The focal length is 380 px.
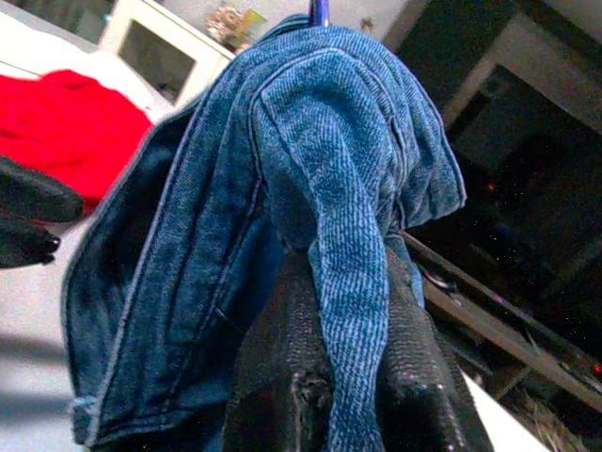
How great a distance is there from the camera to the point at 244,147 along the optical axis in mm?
105

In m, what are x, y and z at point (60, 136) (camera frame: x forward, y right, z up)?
(0.419, -0.266, 0.094)

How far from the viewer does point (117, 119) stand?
0.52m

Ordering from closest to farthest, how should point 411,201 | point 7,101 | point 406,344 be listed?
point 406,344 → point 411,201 → point 7,101

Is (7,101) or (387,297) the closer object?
(387,297)

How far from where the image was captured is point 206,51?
1.22 m

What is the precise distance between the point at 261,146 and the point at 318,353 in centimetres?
4.9

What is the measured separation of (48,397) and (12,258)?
8.3 centimetres

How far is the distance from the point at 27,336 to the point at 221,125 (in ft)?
0.64

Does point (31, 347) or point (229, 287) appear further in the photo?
point (31, 347)

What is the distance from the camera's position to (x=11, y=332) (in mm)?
214

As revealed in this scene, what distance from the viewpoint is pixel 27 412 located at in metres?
0.18

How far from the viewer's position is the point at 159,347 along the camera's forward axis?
0.14 meters

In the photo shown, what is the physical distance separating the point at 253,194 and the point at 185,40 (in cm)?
127.3

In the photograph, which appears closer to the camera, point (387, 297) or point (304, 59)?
point (387, 297)

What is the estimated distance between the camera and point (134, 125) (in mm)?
537

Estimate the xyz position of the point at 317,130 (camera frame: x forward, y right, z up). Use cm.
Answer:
(7.7, 0.4, 1.8)

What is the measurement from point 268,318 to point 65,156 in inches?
16.22

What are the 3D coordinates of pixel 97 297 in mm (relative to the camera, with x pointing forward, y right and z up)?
(184, -99, -37)

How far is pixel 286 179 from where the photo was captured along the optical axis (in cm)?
8.0

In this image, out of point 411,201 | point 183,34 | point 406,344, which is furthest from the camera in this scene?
point 183,34

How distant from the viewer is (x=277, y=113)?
3.32 inches

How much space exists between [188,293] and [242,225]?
32 mm
